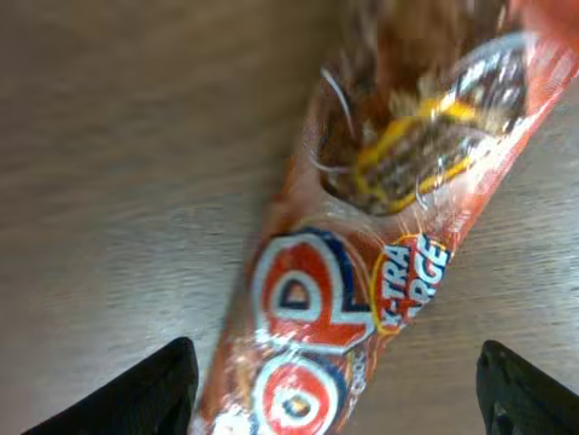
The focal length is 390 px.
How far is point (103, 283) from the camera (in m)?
0.124
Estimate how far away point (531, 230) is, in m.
0.102
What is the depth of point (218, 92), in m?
0.099
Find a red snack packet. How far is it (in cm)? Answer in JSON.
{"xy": [450, 73], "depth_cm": 8.2}
